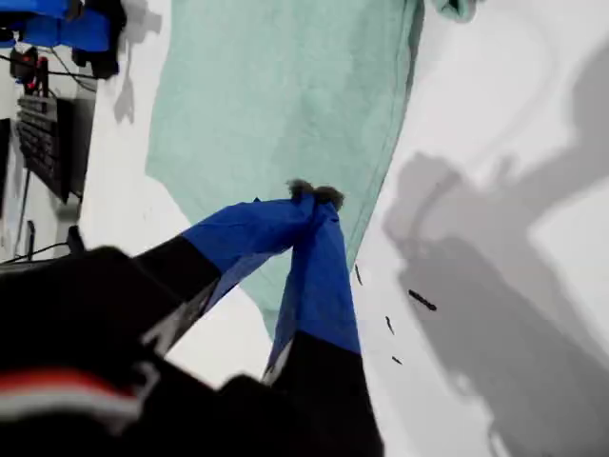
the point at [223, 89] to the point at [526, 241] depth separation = 6.4 in
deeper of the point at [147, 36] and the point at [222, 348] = the point at [147, 36]
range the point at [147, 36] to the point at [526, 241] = 16.0 in
